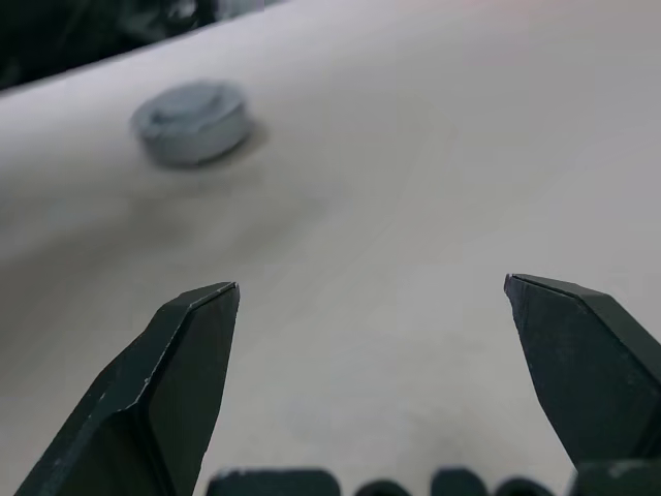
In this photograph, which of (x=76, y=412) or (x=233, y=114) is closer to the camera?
(x=76, y=412)

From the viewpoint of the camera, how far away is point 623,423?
64 millimetres

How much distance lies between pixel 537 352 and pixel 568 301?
0.052 feet

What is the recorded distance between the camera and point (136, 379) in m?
0.06

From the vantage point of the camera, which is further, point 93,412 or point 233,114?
point 233,114

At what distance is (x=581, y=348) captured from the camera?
0.243 feet

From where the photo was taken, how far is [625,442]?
0.06 metres

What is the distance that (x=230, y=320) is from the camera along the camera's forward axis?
9.8 cm

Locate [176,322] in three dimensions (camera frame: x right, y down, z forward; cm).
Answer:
(-2.7, 1.3, 7.2)

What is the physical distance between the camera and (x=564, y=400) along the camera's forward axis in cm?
7.9

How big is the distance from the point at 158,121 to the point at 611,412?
31.0 cm

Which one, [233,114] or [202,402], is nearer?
[202,402]

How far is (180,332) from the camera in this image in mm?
70

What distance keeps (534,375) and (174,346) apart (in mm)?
75

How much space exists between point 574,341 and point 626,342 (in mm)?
11

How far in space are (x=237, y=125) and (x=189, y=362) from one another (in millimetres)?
259

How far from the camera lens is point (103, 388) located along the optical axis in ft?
0.20

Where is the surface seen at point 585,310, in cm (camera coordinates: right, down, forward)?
(4.7, 1.1, 7.4)

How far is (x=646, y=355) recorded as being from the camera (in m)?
0.06

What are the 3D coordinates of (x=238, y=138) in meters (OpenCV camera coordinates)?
(-0.067, -0.084, 0.305)

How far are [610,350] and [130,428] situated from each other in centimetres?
7.6
